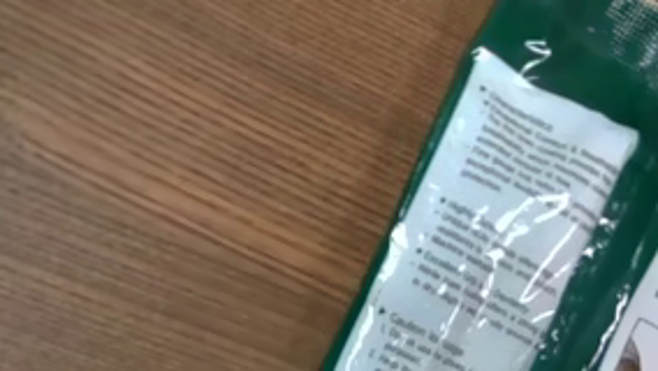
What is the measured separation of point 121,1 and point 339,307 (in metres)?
0.103

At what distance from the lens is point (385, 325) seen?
0.196 metres

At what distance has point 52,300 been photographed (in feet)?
0.638

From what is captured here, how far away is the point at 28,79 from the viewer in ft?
0.651

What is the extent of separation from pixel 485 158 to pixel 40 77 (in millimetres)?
122

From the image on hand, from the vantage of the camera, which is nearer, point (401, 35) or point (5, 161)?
point (5, 161)

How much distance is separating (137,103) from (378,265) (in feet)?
0.256

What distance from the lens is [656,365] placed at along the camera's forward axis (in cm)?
21.1

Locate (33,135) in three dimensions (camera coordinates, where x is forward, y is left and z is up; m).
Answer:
(0.197, 0.078, 0.013)

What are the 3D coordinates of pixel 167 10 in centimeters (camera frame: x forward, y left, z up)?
(20.7, 4.5, 4.8)

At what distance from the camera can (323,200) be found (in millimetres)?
210

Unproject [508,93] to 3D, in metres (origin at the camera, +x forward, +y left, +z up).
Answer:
(0.211, -0.050, 0.025)

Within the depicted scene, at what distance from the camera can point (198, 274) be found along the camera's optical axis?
0.202 metres

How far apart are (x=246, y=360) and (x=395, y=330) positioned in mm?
41

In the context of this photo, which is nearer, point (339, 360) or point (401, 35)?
point (339, 360)

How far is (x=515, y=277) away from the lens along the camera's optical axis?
0.205 m

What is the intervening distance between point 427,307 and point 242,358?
2.03 inches

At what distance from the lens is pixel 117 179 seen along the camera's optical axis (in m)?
0.200

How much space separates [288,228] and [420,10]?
0.245 ft

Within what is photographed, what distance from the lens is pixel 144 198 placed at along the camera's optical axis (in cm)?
20.1
